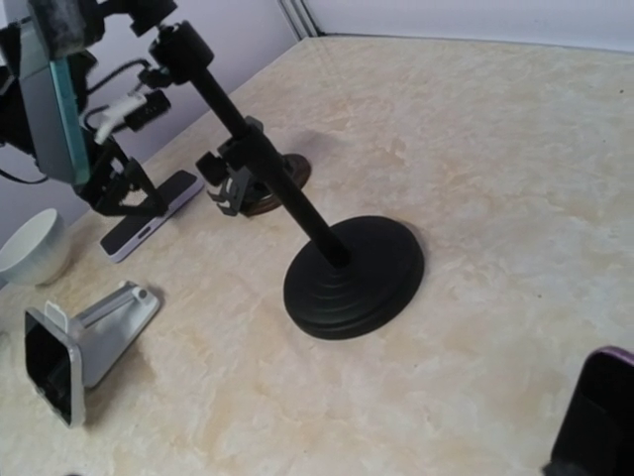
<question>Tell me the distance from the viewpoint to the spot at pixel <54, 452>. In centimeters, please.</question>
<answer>About 40.1 centimeters</answer>
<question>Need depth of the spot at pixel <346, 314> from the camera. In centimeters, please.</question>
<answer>About 34.4 centimeters</answer>
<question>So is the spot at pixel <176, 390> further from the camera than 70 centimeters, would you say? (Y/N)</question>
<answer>N</answer>
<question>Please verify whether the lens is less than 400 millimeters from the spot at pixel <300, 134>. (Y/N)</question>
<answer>N</answer>
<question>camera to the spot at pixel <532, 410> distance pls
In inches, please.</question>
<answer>About 9.9 inches</answer>
